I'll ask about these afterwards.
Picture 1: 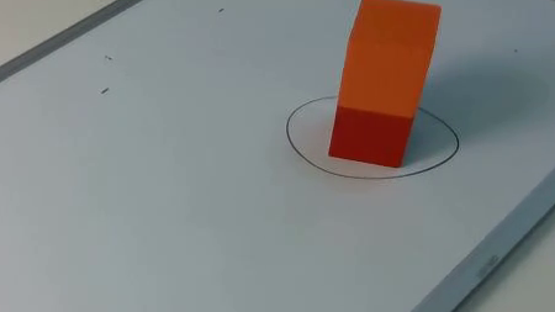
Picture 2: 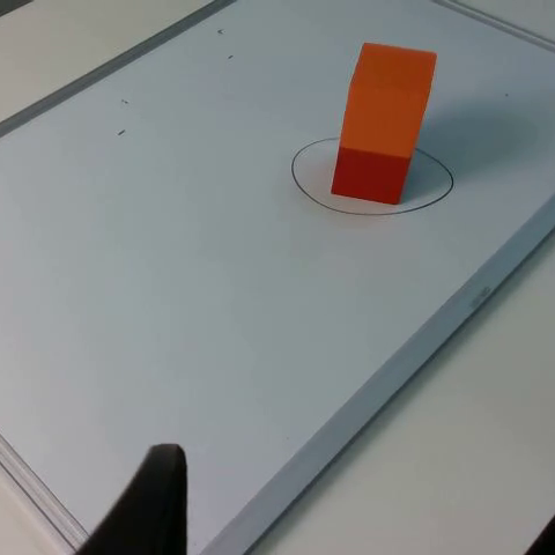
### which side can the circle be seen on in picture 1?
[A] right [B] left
A

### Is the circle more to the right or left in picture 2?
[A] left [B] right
B

